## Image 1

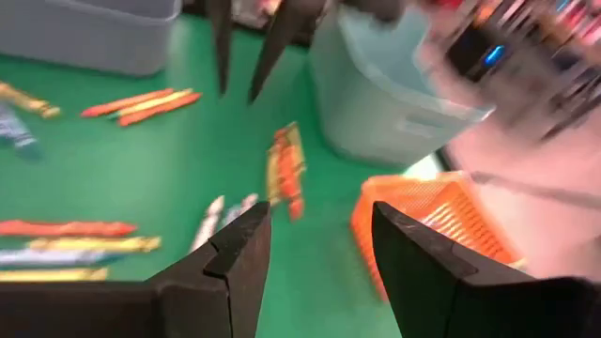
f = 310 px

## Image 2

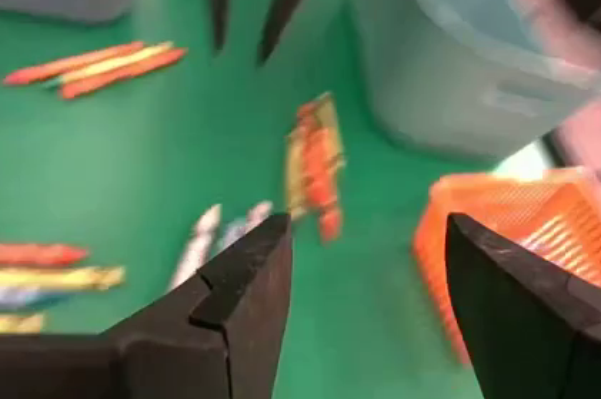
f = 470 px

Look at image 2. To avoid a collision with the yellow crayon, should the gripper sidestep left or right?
right

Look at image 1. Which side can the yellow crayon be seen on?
left

